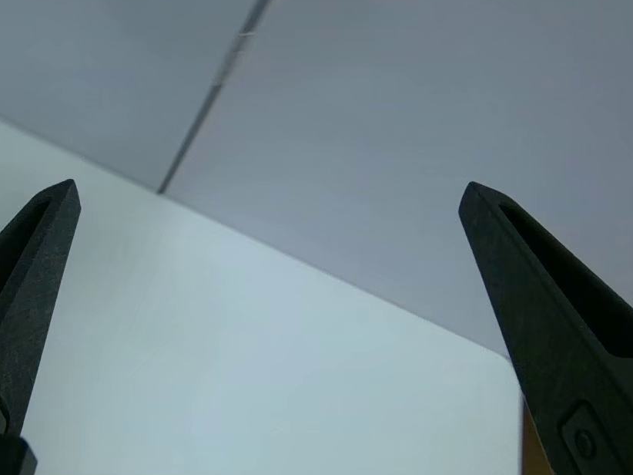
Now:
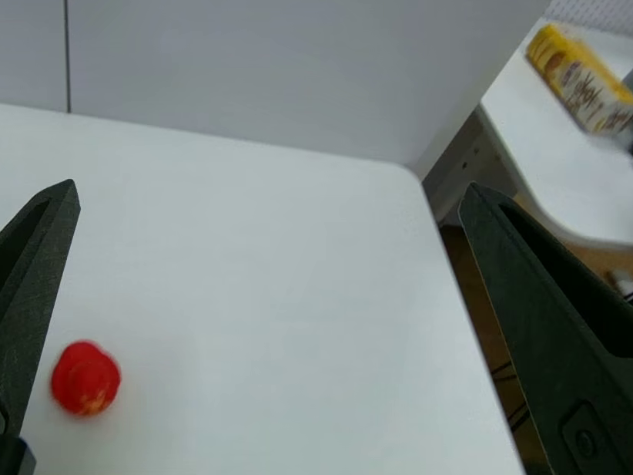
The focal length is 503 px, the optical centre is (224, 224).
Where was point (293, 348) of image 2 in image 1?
out of view
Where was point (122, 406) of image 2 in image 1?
out of view
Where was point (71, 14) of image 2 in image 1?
[194, 130]
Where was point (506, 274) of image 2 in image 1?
on the gripper
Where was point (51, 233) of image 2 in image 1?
on the gripper
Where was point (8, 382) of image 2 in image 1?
on the gripper
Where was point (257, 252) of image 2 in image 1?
[309, 459]
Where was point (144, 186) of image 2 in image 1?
[210, 332]
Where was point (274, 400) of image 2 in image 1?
out of view
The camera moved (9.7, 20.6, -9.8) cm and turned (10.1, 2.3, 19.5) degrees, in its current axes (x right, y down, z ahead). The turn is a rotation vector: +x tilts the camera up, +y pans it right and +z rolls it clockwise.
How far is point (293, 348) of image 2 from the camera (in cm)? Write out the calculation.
Same point in image 1: out of view, so can't triangulate
Depth ≈ 41.6 cm
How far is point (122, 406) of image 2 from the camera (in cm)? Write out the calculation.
Same point in image 1: out of view, so can't triangulate
Depth ≈ 35.4 cm
